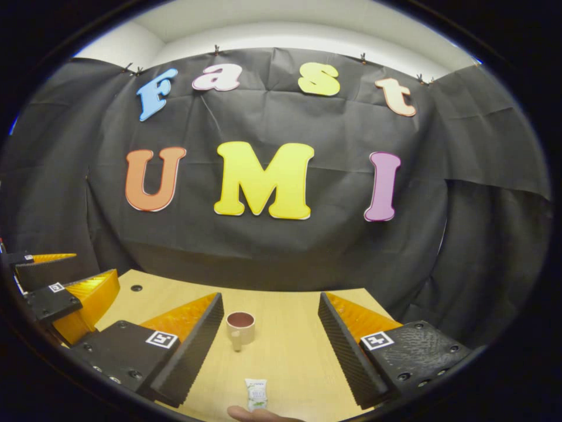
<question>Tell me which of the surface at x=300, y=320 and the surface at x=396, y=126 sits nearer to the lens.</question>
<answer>the surface at x=300, y=320</answer>
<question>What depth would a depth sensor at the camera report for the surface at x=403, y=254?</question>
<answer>0.691 metres</answer>
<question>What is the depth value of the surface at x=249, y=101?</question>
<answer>0.637 metres</answer>
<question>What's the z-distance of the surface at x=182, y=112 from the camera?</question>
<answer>0.611 metres</answer>
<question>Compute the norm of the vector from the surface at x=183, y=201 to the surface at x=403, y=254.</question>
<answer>0.952 metres</answer>
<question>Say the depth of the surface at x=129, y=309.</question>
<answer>0.384 metres</answer>
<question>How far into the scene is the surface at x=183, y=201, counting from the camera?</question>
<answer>0.643 metres</answer>
